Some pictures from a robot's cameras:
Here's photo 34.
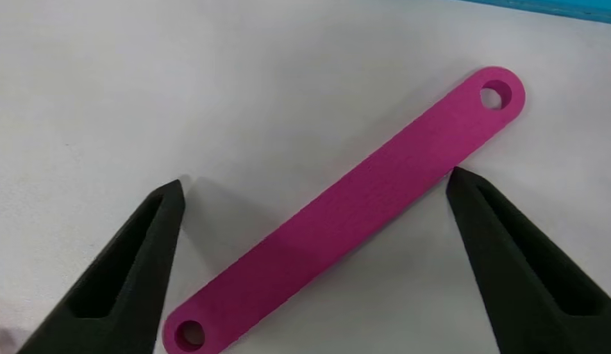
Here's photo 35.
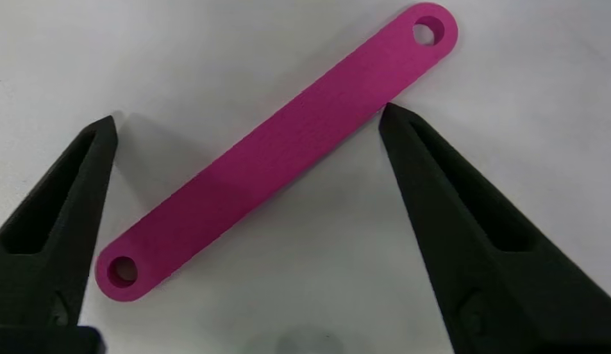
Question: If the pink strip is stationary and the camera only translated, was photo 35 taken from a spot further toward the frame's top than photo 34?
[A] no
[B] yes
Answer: [A]

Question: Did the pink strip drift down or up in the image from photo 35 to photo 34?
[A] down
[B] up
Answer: [A]

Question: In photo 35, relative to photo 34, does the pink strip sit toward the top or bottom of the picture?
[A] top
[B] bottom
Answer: [A]

